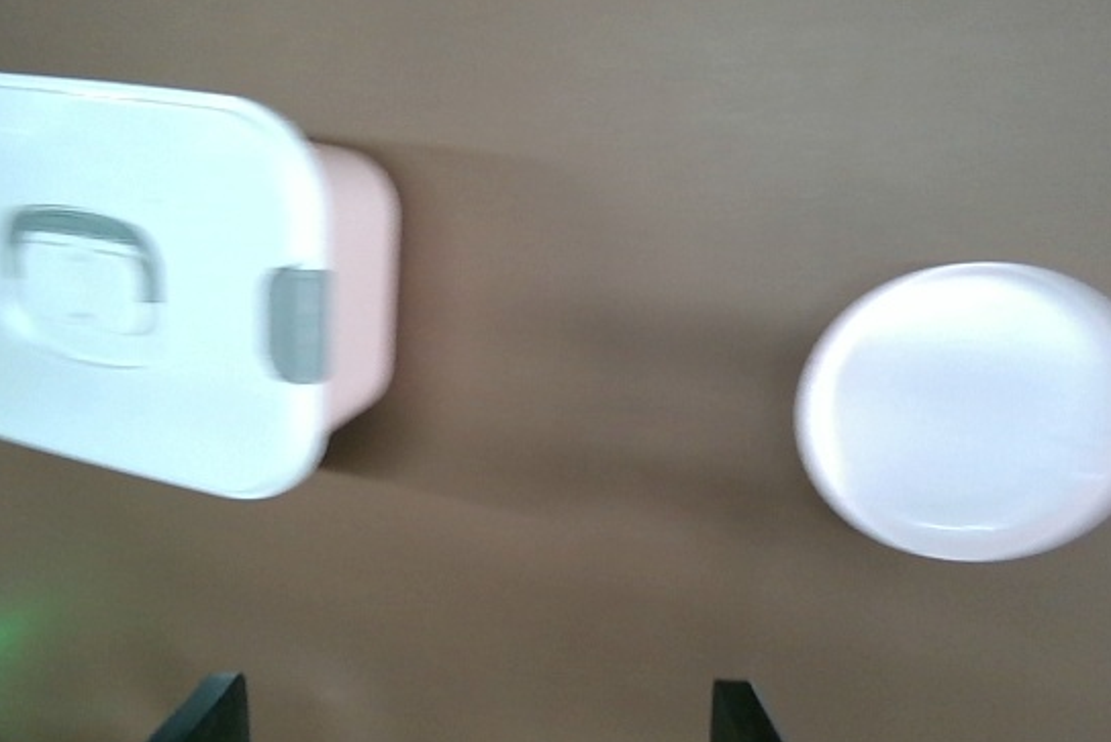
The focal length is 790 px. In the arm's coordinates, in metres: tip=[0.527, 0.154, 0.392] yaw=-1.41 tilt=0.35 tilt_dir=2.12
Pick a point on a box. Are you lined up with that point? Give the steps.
Box: at (107, 285)
Spot straight below the gripper: (710, 359)
Gap right in the image ≈ -0.349 m
Gap up in the image ≈ 0.057 m
Image right, in the arm's axes = (cos(yaw), sin(yaw)) = (cos(-1.41), sin(-1.41)) = (0.160, -0.987)
Image up, in the arm's axes = (-sin(yaw), cos(yaw)) = (0.987, 0.160)
Move = gap right × image right + gap up × image up = -0.349 × (0.160, -0.987) + 0.057 × (0.987, 0.160) = (0.000, 0.354) m
New position = tip + move = (0.527, 0.154) + (0.000, 0.354) = (0.527, 0.508) m
Distance to move = √(0.000² + 0.354²) = 0.354 m
Lined up (within 0.02 m)? 0.354 ≥ 0.02, so no
